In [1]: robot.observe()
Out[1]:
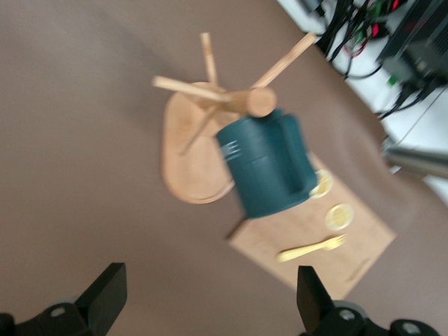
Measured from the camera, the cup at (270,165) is 0.270 m away.
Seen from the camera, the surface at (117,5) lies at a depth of 0.456 m.
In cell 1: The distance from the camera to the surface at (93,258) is 0.528 m.
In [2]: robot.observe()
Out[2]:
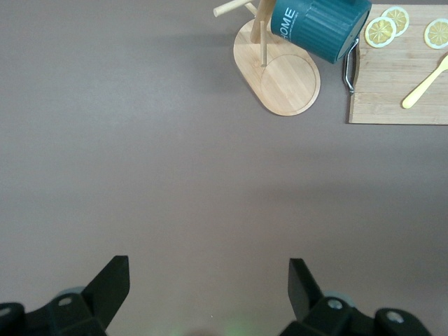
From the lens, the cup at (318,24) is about 0.320 m away.
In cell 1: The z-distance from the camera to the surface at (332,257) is 0.641 m.
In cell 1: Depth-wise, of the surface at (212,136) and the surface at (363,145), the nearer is the surface at (212,136).
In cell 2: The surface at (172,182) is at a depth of 0.625 m.
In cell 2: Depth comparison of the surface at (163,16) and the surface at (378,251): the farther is the surface at (378,251).
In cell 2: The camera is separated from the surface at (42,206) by 0.633 m.
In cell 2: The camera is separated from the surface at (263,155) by 0.616 m.
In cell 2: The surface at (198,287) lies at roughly 0.673 m from the camera.
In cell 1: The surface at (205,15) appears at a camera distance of 0.489 m.
